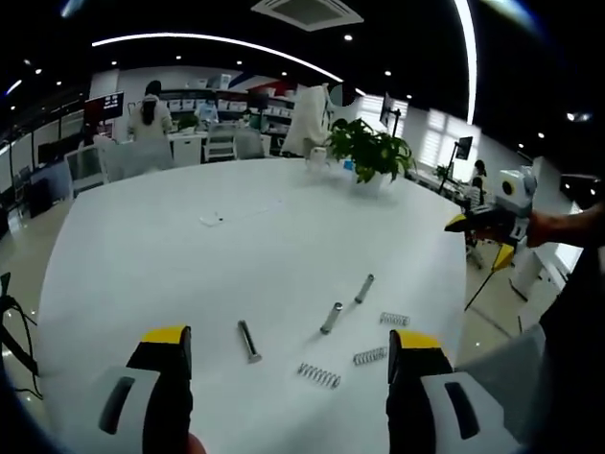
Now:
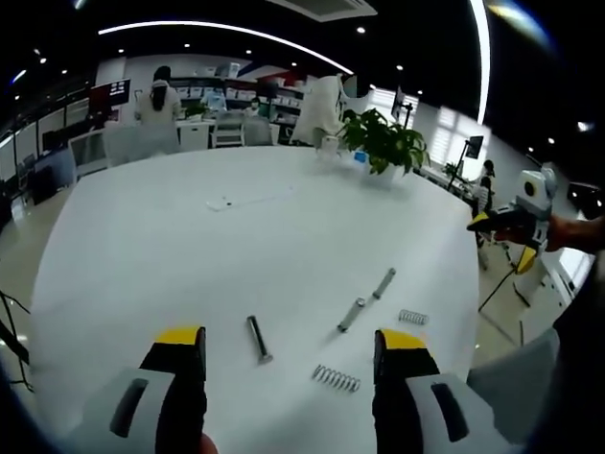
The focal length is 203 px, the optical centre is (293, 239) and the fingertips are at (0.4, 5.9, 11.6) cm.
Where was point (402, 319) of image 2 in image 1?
[383, 321]
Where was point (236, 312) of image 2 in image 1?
[227, 317]
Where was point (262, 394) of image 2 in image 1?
[251, 392]
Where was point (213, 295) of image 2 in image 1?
[206, 303]
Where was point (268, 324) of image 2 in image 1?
[257, 327]
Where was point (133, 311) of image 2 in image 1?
[132, 319]
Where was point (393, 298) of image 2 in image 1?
[375, 302]
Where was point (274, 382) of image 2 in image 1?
[262, 380]
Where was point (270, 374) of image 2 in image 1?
[259, 373]
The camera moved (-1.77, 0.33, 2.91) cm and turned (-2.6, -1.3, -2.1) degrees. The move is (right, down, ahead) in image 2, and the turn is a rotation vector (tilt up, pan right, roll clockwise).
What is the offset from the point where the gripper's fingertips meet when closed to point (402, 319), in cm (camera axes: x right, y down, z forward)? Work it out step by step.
Match in image 1: (383, 321)
Lens distortion: too large to triangulate
Estimated depth ≈ 26.5 cm
Right of the camera ≈ 16.8 cm
Down from the camera ≈ 12.3 cm
Offset = (right, down, depth) − fingertips = (16.8, 12.3, 26.5) − (0.4, 5.9, 11.6) = (16.4, 6.4, 14.9) cm
Would closing now pinch that exact spot? no
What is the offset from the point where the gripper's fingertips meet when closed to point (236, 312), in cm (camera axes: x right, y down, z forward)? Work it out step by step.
Match in image 1: (227, 317)
Lens distortion: small
Without the rotation = (227, 317) rotated by (2.6, 1.3, 2.1) degrees = (230, 304)
Shift in y = 304 − 312 = -8 px, too small to triangulate
Estimated depth ≈ 23.5 cm
Right of the camera ≈ -7.2 cm
Down from the camera ≈ 9.1 cm
Offset = (right, down, depth) − fingertips = (-7.2, 9.1, 23.5) − (0.4, 5.9, 11.6) = (-7.6, 3.2, 11.9) cm
Would closing now pinch that exact spot? no
